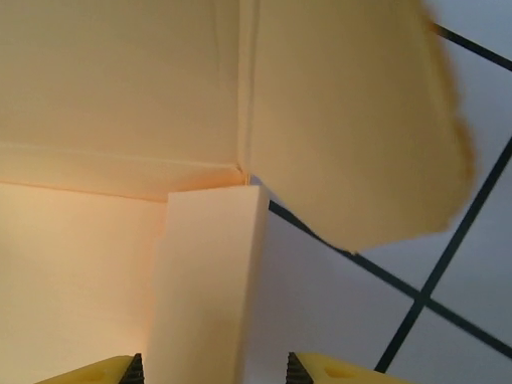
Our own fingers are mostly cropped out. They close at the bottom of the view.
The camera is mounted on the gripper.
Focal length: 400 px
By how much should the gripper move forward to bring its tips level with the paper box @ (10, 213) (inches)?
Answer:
The paper box @ (10, 213): 3.2 in.
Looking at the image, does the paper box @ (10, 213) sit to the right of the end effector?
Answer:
Nope.
